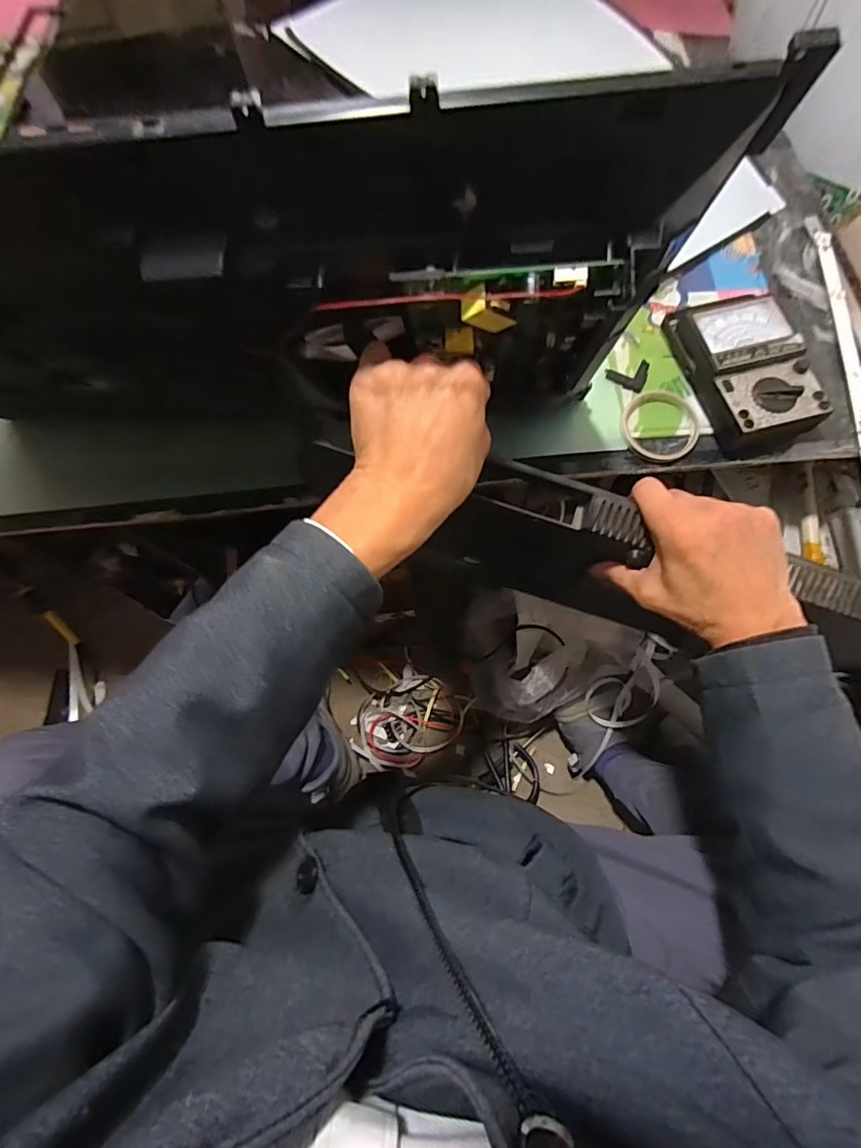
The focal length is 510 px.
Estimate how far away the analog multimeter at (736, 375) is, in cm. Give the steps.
Endpoints: (710, 302), (782, 444)
True span: about 18.3 cm
Span in pixels = sqrt((782 - 710)^2 + (444 - 302)^2) = 159 px
Depth = focal length * true span / span in pixels = 510 * 18.3 / 159 = 58.7 cm
